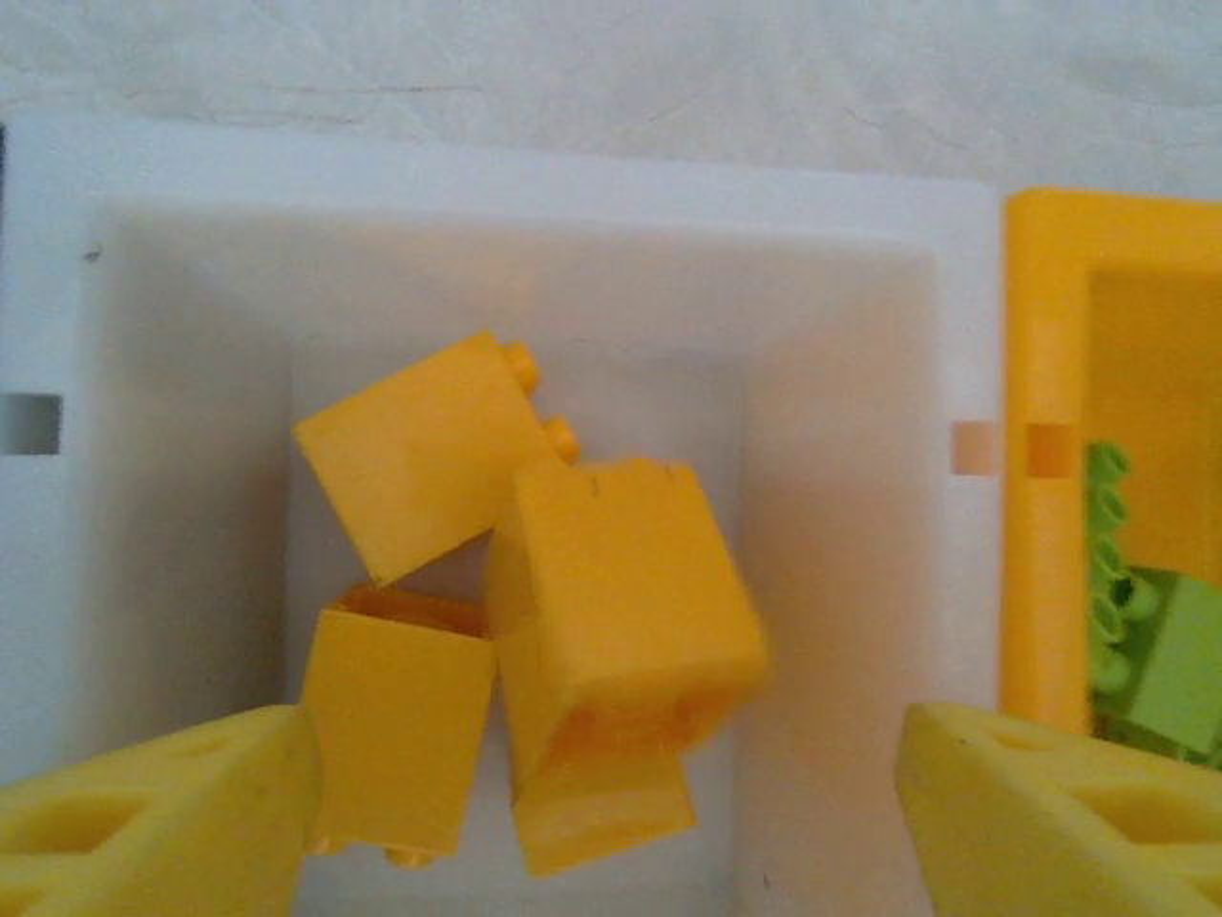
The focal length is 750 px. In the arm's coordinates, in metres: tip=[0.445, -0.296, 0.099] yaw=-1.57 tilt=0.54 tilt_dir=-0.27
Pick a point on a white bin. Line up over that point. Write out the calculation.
White bin: pixel (841, 480)
Going straight down, the gripper lands at: (594, 722)
Error right in the image ≈ 0.042 m
Error up in the image ≈ 0.033 m
Image right, in the arm's axes = (cos(yaw), sin(yaw)) = (cos(-1.57), sin(-1.57)) = (0.001, -1.000)
Image up, in the arm's axes = (-sin(yaw), cos(yaw)) = (1.000, 0.001)
Move = error right × image right + error up × image up = 0.042 × (0.001, -1.000) + 0.033 × (1.000, 0.001) = (0.033, -0.042) m
New position = tip + move = (0.445, -0.296) + (0.033, -0.042) = (0.478, -0.338) m
Distance to move = √(0.033² + (-0.042)²) = 0.053 m
Lined up before the move (within 0.02 m)? 0.053 ≥ 0.02, so no
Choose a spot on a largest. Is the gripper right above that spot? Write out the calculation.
Largest: pixel (621, 612)
Going straight down, the gripper lands at: (594, 722)
Error right in the image ≈ 0.004 m
Error up in the image ≈ 0.015 m
Image right, in the arm's axes = (cos(yaw), sin(yaw)) = (cos(-1.57), sin(-1.57)) = (0.001, -1.000)
Image up, in the arm's axes = (-sin(yaw), cos(yaw)) = (1.000, 0.001)
Move = error right × image right + error up × image up = 0.004 × (0.001, -1.000) + 0.015 × (1.000, 0.001) = (0.015, -0.004) m
New position = tip + move = (0.445, -0.296) + (0.015, -0.004) = (0.460, -0.300) m
Distance to move = √(0.015² + (-0.004)²) = 0.016 m
Lined up (within 0.02 m)? 0.016 < 0.02, so yes
